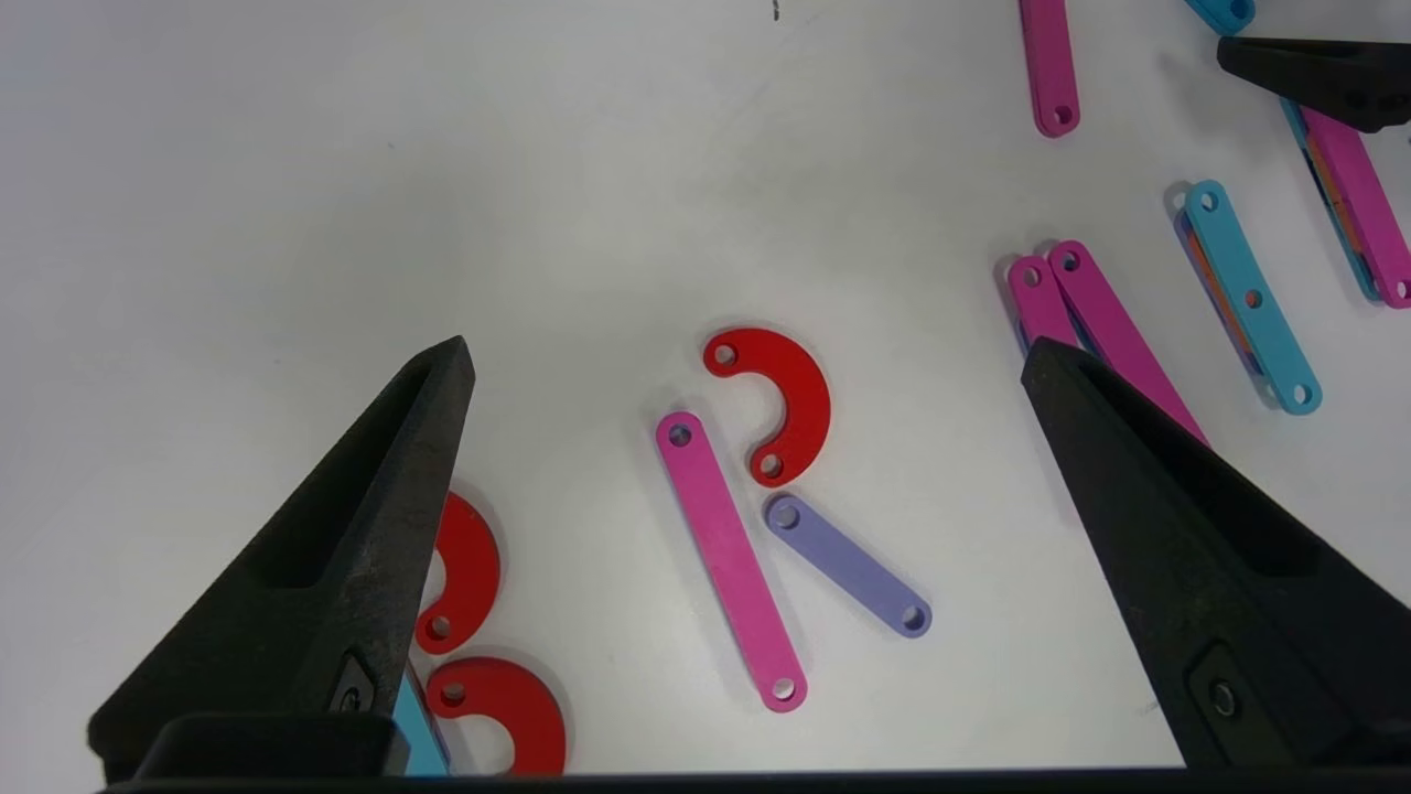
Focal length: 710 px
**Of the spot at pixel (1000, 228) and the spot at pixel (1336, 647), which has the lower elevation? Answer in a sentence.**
It's the spot at pixel (1000, 228).

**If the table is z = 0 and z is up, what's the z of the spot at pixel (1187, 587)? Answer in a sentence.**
It's 22.7 centimeters up.

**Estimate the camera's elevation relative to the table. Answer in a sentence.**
It's 30.3 centimeters up.

